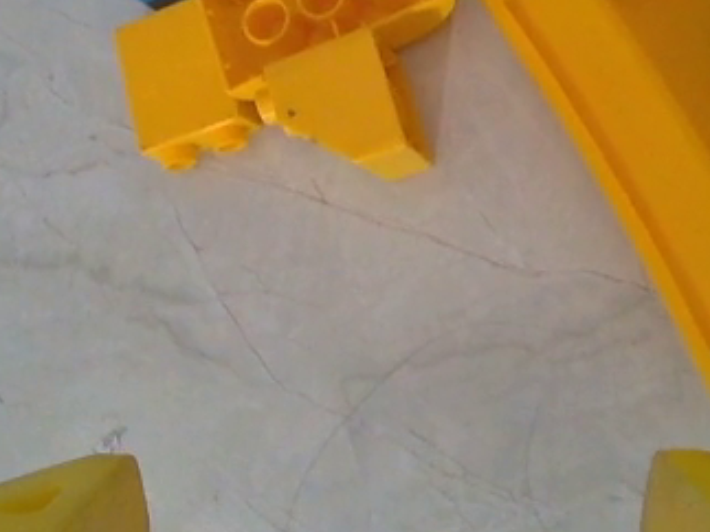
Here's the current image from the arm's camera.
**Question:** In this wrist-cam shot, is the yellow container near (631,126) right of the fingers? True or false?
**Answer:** True

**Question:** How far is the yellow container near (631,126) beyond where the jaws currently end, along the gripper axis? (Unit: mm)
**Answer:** 98 millimetres

